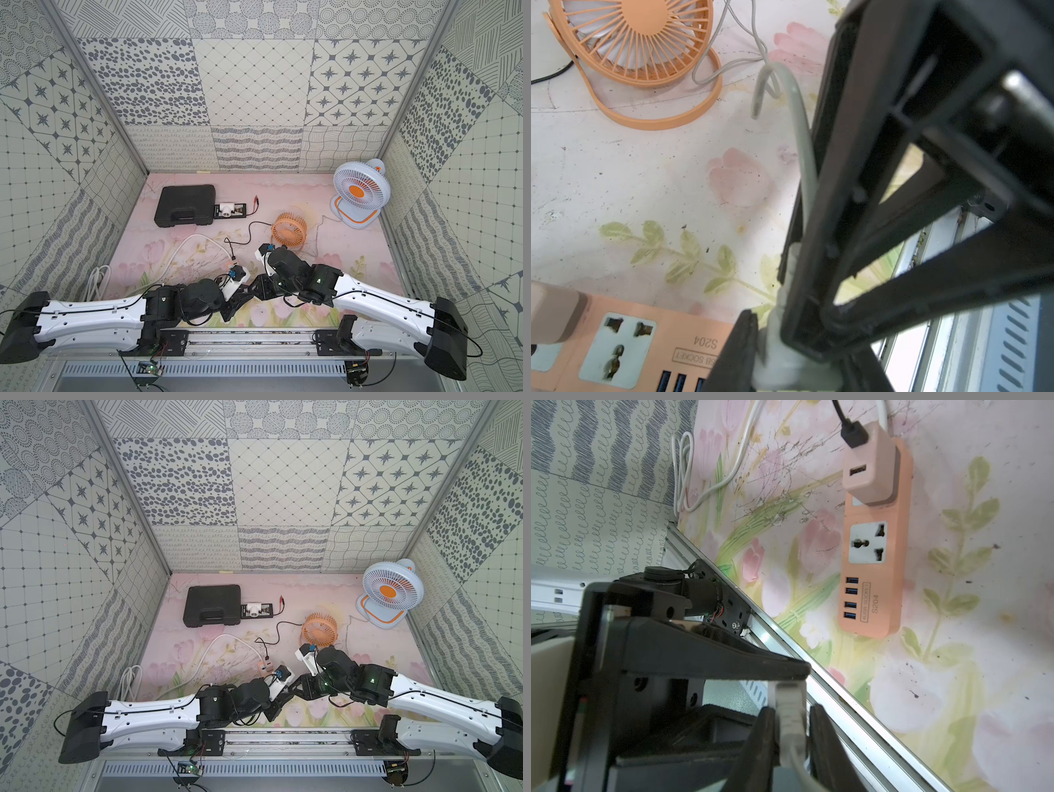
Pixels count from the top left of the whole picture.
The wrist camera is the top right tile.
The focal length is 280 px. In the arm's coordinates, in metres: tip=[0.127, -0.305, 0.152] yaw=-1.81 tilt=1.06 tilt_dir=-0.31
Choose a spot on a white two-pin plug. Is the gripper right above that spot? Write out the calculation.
White two-pin plug: at (786, 367)
Spot straight below the gripper: (795, 324)
Offset right in the image ~ -0.006 m
Offset up in the image ~ -0.011 m
Image right, in the arm's axes = (cos(yaw), sin(yaw)) = (cos(-1.81), sin(-1.81)) = (-0.237, -0.972)
Image up, in the arm's axes = (-sin(yaw), cos(yaw)) = (0.972, -0.237)
Move = offset right * image right + offset up * image up = -0.006 * (-0.237, -0.972) + (-0.011) * (0.972, -0.237) = (-0.009, 0.008) m
Goal = tip + move = (0.127, -0.305) + (-0.009, 0.008) = (0.118, -0.297) m
Distance to move = sqrt((-0.009)**2 + 0.008**2) = 0.012 m
Lined up (within 0.02 m)? 0.012 < 0.02, so yes
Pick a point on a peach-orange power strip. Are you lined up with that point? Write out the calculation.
Peach-orange power strip: at (667, 329)
Spot straight below the gripper: (795, 324)
Offset right in the image ~ -0.071 m
Offset up in the image ~ 0.007 m
Image right, in the arm's axes = (cos(yaw), sin(yaw)) = (cos(-1.81), sin(-1.81)) = (-0.237, -0.972)
Image up, in the arm's axes = (-sin(yaw), cos(yaw)) = (0.972, -0.237)
Move = offset right * image right + offset up * image up = -0.071 * (-0.237, -0.972) + 0.007 * (0.972, -0.237) = (0.024, 0.067) m
Goal = tip + move = (0.127, -0.305) + (0.024, 0.067) = (0.151, -0.238) m
Distance to move = sqrt(0.024**2 + 0.067**2) = 0.071 m
Lined up (within 0.02 m)? 0.071 >= 0.02, so no
